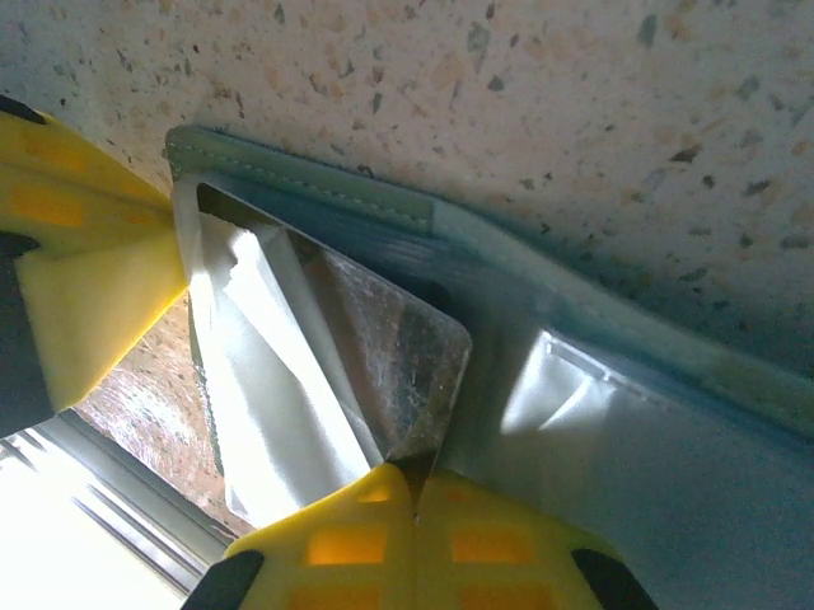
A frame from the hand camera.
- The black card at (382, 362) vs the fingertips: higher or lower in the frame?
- higher
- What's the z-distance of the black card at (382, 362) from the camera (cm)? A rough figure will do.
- 9 cm
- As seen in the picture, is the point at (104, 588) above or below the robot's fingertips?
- below
